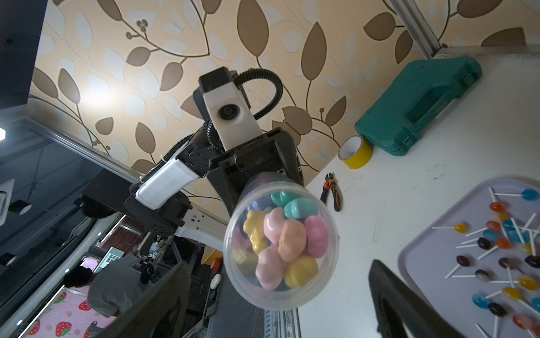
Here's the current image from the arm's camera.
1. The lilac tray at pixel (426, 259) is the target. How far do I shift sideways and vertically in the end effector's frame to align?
Right 0.254 m, then down 0.187 m.
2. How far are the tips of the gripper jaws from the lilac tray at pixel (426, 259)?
0.353 m.
